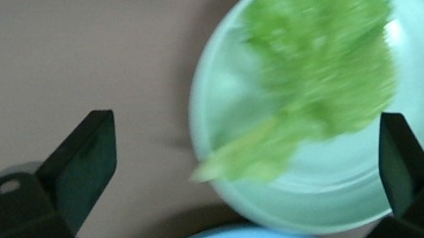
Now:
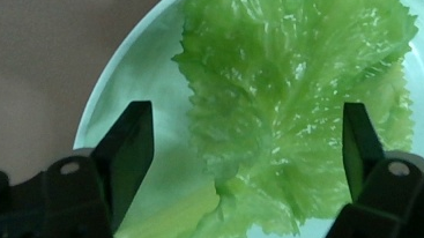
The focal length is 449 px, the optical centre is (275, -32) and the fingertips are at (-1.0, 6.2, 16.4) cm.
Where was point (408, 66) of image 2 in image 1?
[388, 32]
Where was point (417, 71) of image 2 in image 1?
[396, 34]
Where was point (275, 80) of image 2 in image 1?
[304, 48]
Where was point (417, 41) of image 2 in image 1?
[392, 15]
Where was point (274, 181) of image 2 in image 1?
[312, 110]
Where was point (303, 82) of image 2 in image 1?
[322, 48]
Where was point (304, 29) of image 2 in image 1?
[317, 16]
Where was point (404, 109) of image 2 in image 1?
[387, 60]
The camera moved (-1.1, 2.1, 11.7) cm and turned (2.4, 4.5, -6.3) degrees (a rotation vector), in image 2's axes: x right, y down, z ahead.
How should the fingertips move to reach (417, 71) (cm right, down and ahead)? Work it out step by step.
Match in image 1: (396, 34)
Lens distortion: small
Without the rotation = (396, 34) rotated by (-2.4, -4.5, 6.3) degrees = (351, 63)
Shift in x = 351 − 417 = -66 px
Pixels from centre = 351 − 275 = 76 px
Depth = (focal length × move right − pixels from centre × move ahead) ÷ shift = (449 × (-1.1) − 76 × 11.7) ÷ (-66) = (-493.9 − 889.2) ÷ (-66) = -1383.1 ÷ (-66) = 21.0 cm
Right of the camera = (x − centre x) × depth ÷ focal length = (417 − 275) × 21.0 ÷ 449 = 6.6 cm
Down from the camera = (y − centre y) × depth ÷ focal length = (71 − (-32)) × 21.0 ÷ 449 = 4.8 cm
Offset = (right, down, depth) − fingertips = (6.6, 4.8, 21.0) − (-1.0, 6.2, 16.4) = (7.6, -1.4, 4.6) cm
Would the fingertips close on that exact spot? no
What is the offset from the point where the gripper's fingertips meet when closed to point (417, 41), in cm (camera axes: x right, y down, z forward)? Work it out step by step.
Match in image 1: (392, 15)
Lens distortion: small
Without the rotation = (392, 15) rotated by (-2.4, -4.5, 6.3) degrees = (349, 44)
Shift in x = 349 − 417 = -68 px
Pixels from centre = 349 − 275 = 74 px
Depth = (focal length × move right − pixels from centre × move ahead) ÷ shift = (449 × (-1.1) − 74 × 11.7) ÷ (-68) = (-493.9 − 865.8) ÷ (-68) = -1359.7 ÷ (-68) = 20.0 cm
Right of the camera = (x − centre x) × depth ÷ focal length = (417 − 275) × 20.0 ÷ 449 = 6.3 cm
Down from the camera = (y − centre y) × depth ÷ focal length = (41 − (-32)) × 20.0 ÷ 449 = 3.3 cm
Offset = (right, down, depth) − fingertips = (6.3, 3.3, 20.0) − (-1.0, 6.2, 16.4) = (7.3, -2.9, 3.6) cm
Would the fingertips close on that exact spot? no
